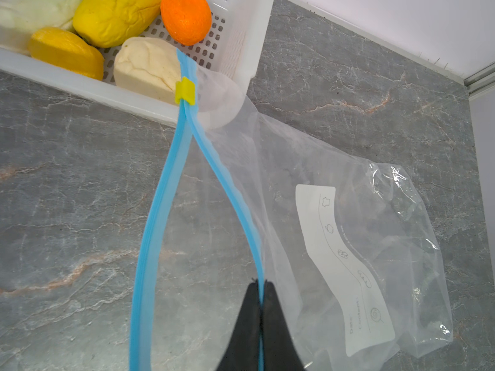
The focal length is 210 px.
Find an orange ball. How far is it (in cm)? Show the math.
Location: (184, 7)
Endpoints: (161, 17), (211, 17)
Span in pixels = 211 - 161 = 50 px
Actual span ≈ 5.8 cm
Depth = focal length × actual span / span in pixels = 210 × 5.8 / 50 = 24.4 cm
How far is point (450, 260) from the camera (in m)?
0.343
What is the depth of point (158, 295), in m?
0.220
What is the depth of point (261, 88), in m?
0.313
